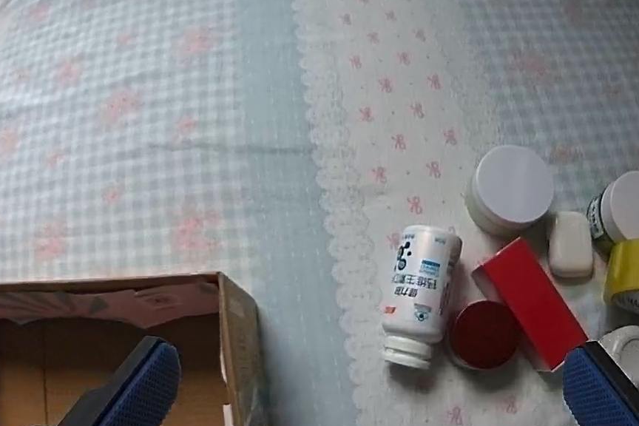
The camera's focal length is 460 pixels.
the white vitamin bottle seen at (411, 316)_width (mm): 46
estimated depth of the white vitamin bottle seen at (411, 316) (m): 0.323
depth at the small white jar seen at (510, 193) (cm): 35.8
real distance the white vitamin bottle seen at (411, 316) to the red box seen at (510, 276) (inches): 3.3
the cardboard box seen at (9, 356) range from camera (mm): 329
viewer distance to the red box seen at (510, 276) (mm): 340
